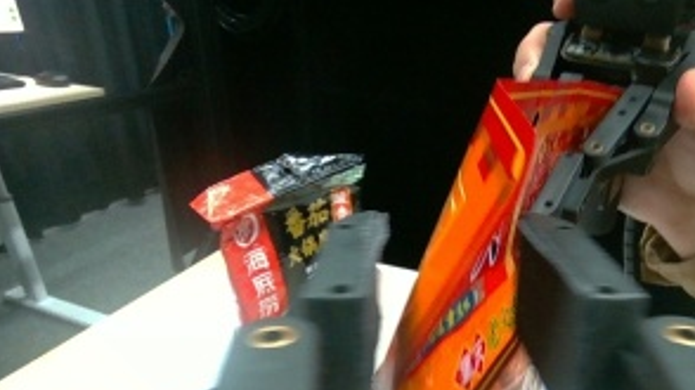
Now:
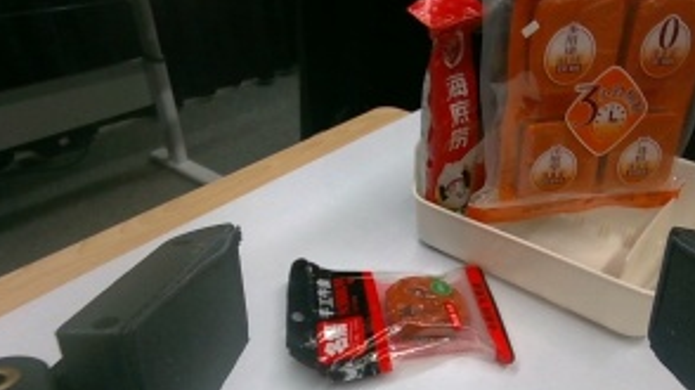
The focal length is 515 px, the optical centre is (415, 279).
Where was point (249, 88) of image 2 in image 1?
[118, 210]
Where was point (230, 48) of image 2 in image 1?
[94, 173]
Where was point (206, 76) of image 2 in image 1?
[69, 204]
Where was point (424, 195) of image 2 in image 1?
hidden
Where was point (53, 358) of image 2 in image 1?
out of view
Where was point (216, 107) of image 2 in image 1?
[82, 234]
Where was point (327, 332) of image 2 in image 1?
out of view
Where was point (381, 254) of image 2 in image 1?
out of view
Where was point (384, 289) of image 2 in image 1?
out of view
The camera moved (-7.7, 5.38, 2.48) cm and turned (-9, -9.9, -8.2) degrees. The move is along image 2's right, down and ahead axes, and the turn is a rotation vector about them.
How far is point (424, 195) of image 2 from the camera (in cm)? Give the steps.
Same point in image 1: hidden, so can't triangulate
Estimated depth ≈ 43.0 cm
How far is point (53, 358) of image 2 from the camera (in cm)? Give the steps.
Same point in image 1: out of view, so can't triangulate
Estimated depth ≈ 33.9 cm
